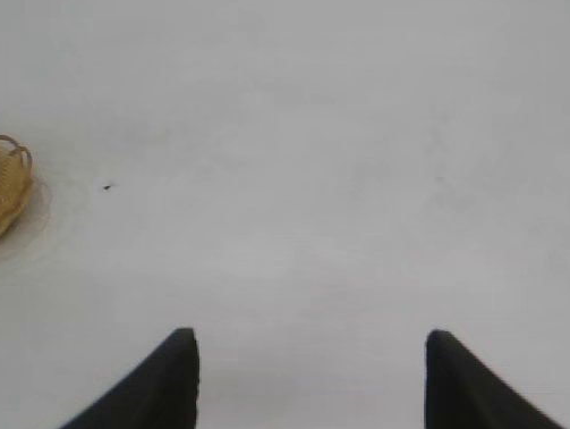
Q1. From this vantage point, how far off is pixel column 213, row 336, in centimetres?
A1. About 36.6 cm.

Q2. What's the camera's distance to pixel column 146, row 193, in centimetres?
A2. About 44.9 cm.

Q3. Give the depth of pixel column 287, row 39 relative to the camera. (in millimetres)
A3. About 578 mm.

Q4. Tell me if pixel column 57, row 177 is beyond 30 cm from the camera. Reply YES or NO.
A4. YES.

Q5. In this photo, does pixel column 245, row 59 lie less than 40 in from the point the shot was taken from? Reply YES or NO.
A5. YES.

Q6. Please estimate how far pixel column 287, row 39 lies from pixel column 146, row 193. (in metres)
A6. About 0.230 m.

